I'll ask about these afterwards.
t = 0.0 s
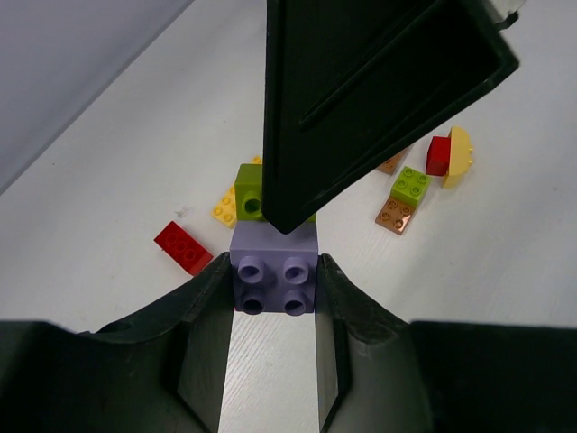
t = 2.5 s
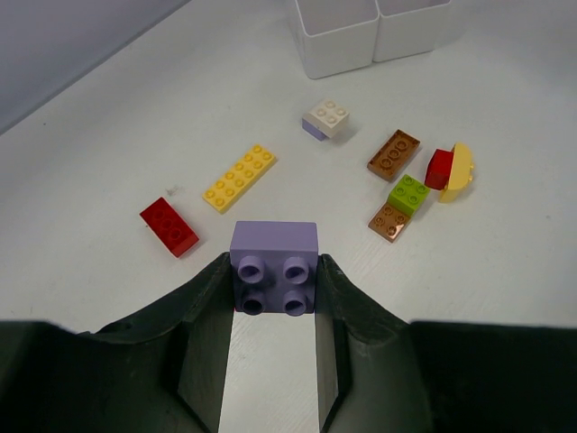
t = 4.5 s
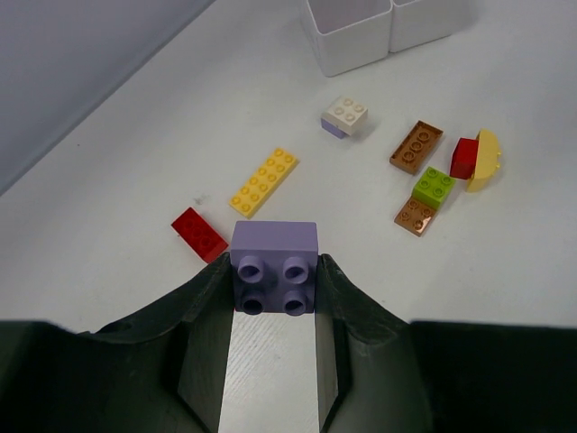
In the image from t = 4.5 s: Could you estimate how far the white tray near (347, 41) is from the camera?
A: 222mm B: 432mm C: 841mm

B: 432mm

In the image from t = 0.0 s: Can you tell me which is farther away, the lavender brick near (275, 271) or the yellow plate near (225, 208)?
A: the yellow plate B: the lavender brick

A: the yellow plate

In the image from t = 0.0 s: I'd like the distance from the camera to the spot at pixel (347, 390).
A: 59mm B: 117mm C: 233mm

A: 59mm

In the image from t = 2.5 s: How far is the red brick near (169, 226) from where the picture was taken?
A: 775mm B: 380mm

B: 380mm

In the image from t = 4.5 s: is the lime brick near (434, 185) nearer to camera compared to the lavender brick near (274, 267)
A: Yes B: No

B: No

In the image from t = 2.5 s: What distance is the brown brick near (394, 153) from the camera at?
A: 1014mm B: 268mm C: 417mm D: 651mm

C: 417mm

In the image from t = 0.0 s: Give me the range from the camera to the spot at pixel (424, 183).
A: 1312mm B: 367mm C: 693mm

B: 367mm

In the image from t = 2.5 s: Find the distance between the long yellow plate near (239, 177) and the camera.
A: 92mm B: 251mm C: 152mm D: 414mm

D: 414mm

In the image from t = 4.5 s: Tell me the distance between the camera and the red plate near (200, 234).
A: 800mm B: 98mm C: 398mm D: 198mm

C: 398mm

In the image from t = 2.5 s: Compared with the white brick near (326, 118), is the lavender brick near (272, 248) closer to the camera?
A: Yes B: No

A: Yes

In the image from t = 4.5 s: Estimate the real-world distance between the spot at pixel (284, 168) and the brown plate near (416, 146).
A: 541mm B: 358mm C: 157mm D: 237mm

C: 157mm

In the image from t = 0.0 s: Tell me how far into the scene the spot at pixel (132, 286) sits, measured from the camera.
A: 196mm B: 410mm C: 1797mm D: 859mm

B: 410mm

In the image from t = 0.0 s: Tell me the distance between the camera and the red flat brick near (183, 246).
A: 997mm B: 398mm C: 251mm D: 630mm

B: 398mm

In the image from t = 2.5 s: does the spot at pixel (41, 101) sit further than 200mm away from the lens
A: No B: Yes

B: Yes

